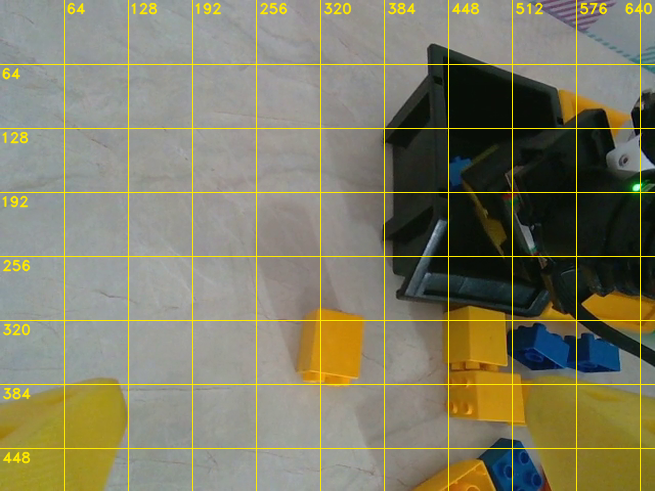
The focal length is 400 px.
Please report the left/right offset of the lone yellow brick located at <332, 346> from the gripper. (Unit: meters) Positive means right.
0.006

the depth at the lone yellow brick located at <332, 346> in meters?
0.243

